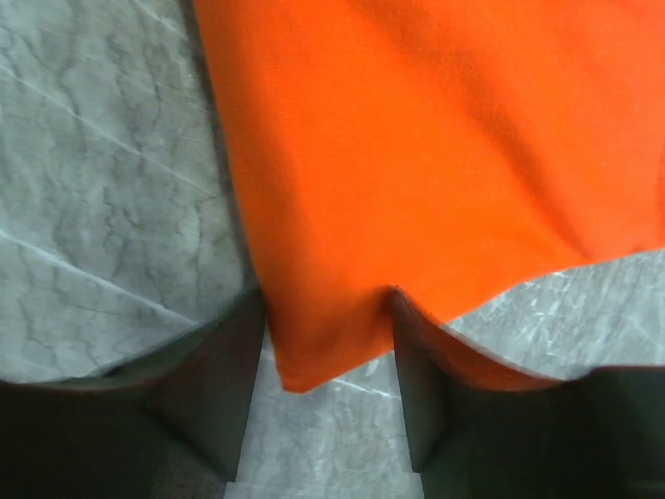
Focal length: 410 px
Estimate the extra distance from the camera to point column 615, row 137 compared with point column 88, row 147. Measure in centimetres. Tell me briefly. Answer: Point column 615, row 137 is 8 cm farther back.
Next, the distance between point column 306, row 189 and point column 181, row 200. Measure in centimetres. Tell me briefly. Answer: About 4 cm.
How far away from the viewer does point column 623, row 350 sit, in centimetres? Tell me briefly. Answer: Estimated at 29 cm.
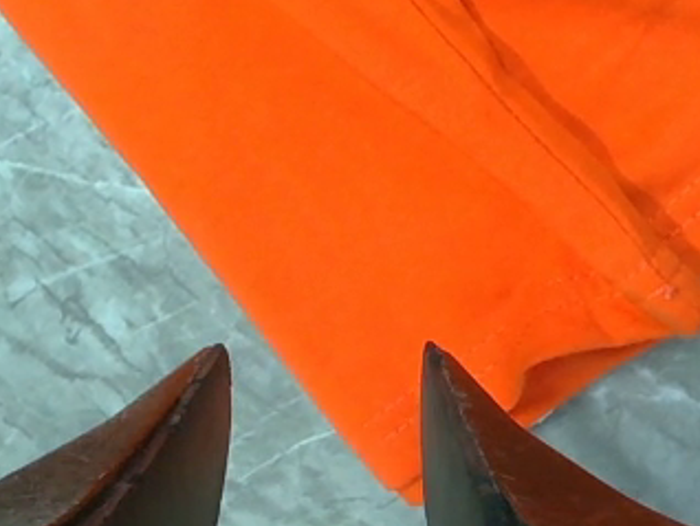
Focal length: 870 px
Next, the distance between point column 274, row 507 and point column 232, row 148. Measure in centimetres. Tell me briefly. Answer: About 10 cm.
How far away from the viewer does point column 274, row 507 sit, in centimetres? Tell me briefly. Answer: Estimated at 24 cm.
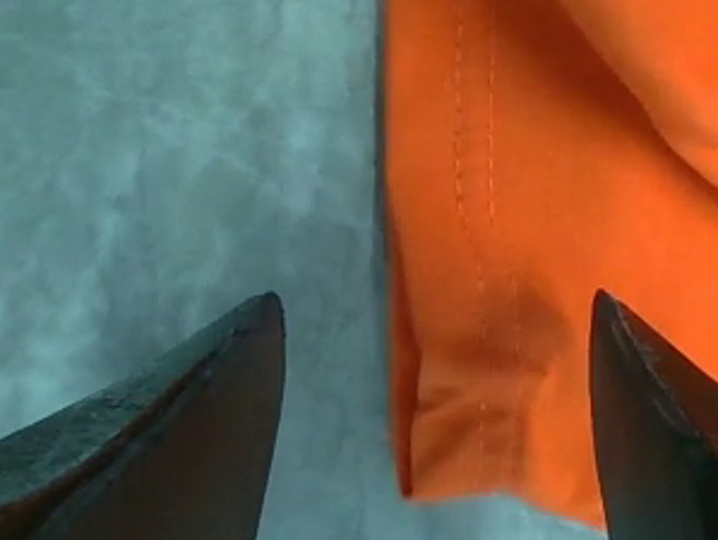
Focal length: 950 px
Next, the distance between point column 193, row 493 and point column 428, row 279. Measure in centimetres. Tell me briefly. Answer: About 7 cm.
How far away from the viewer does point column 193, row 493 sit, in centimetres? Tell me briefly. Answer: Estimated at 11 cm.
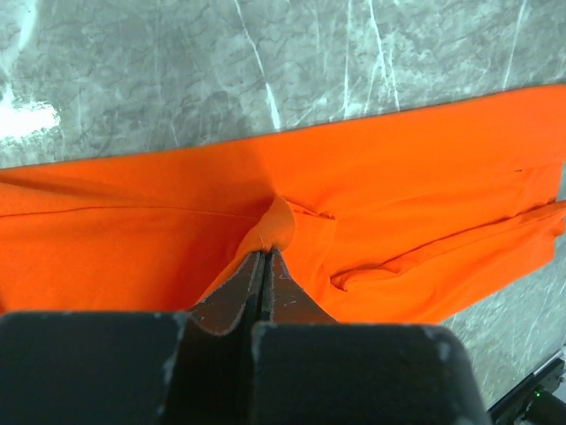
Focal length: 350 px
Next, the distance between point column 550, row 23 and point column 26, row 229. Measure in centimetres. Tell me briefly. Answer: About 48 cm.
How far away from the viewer does point column 492, row 310 sit, in centimetres? Tell me briefly. Answer: Estimated at 46 cm.
